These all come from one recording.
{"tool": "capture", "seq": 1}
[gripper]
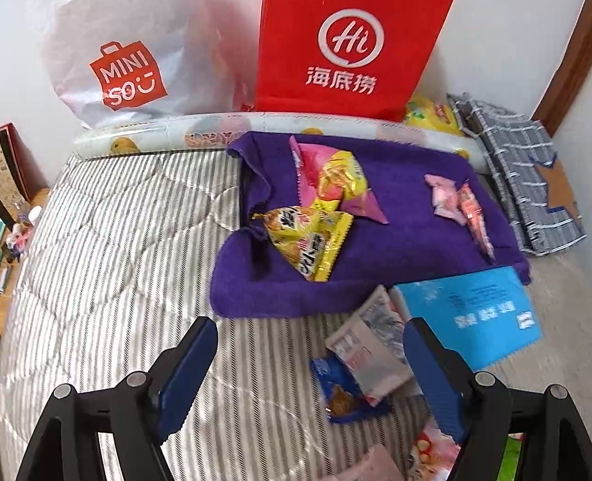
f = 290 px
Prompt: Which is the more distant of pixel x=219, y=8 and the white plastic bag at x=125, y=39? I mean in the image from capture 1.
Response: When pixel x=219, y=8 and the white plastic bag at x=125, y=39 are compared by camera distance, the farther is pixel x=219, y=8.

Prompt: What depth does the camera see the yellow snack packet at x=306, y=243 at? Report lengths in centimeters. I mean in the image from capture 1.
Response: Seen from the camera, the yellow snack packet at x=306, y=243 lies at a depth of 23.2 centimeters.

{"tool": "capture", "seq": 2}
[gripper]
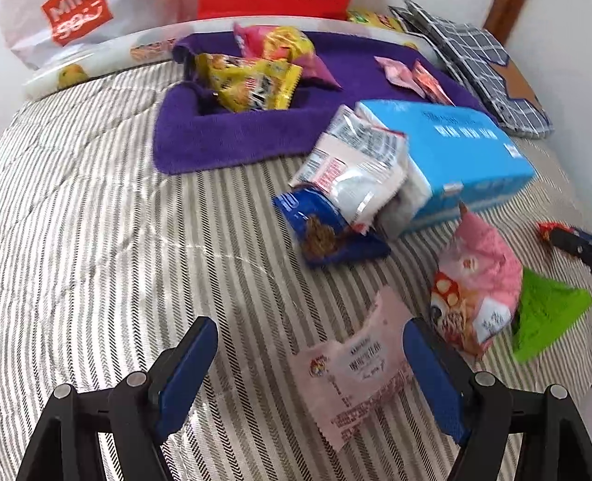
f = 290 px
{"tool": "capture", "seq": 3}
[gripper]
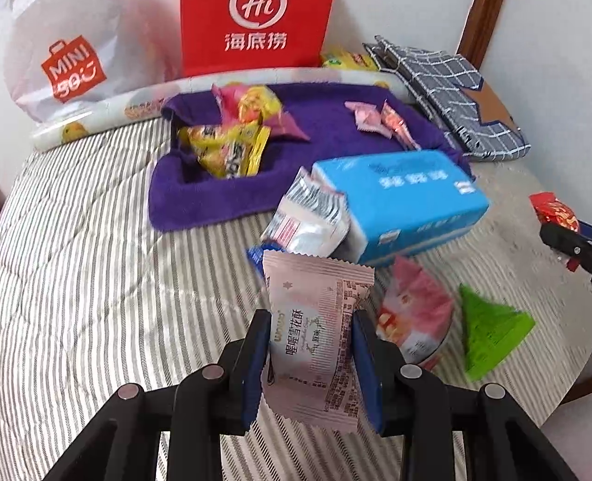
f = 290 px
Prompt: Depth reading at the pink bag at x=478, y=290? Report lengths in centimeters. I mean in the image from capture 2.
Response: Measured from the camera, the pink bag at x=478, y=290 is 12.3 centimeters away.

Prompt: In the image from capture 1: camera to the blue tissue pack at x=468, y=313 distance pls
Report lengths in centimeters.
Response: The blue tissue pack at x=468, y=313 has a depth from the camera of 19.3 centimeters.

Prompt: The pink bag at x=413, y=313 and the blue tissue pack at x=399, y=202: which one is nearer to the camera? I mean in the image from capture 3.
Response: The pink bag at x=413, y=313 and the blue tissue pack at x=399, y=202 differ in depth, and the closer of them is the pink bag.

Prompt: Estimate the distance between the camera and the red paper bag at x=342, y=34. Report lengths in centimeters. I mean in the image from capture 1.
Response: The red paper bag at x=342, y=34 appears at a camera distance of 28.5 centimeters.

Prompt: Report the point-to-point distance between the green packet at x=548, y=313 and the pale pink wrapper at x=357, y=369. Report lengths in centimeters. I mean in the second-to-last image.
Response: A straight line from the green packet at x=548, y=313 to the pale pink wrapper at x=357, y=369 would be 13.8 centimeters long.

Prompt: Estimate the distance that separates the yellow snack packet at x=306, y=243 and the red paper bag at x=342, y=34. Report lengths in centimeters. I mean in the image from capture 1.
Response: distance from the yellow snack packet at x=306, y=243 to the red paper bag at x=342, y=34 is roughly 27.0 centimeters

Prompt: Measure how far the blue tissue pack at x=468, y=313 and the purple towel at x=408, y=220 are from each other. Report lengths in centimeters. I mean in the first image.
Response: distance from the blue tissue pack at x=468, y=313 to the purple towel at x=408, y=220 is roughly 15.0 centimeters

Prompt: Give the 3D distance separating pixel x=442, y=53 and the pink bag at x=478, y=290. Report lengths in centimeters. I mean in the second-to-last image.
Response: The vector from pixel x=442, y=53 to the pink bag at x=478, y=290 has a length of 43.5 centimeters.

